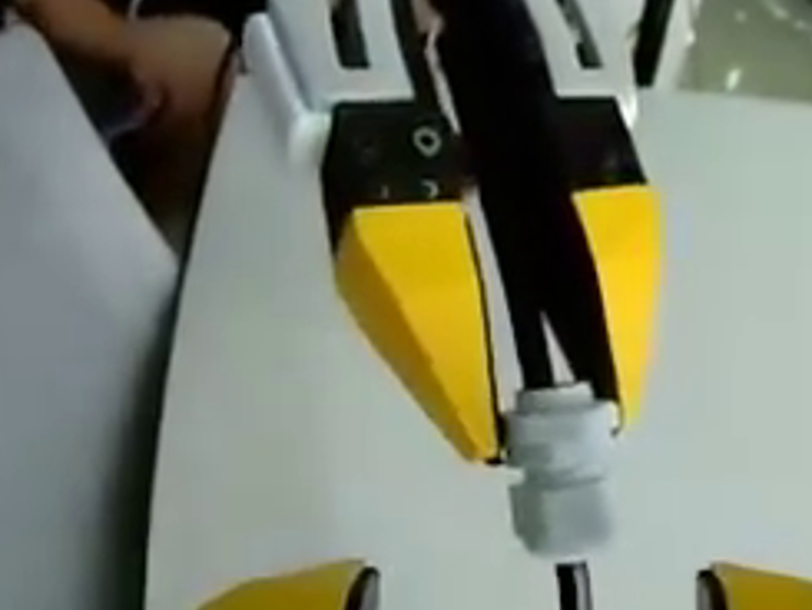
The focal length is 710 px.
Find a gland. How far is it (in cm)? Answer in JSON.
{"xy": [555, 479], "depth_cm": 11.9}
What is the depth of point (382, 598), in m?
0.249
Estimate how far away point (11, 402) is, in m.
0.232
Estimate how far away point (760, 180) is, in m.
0.553
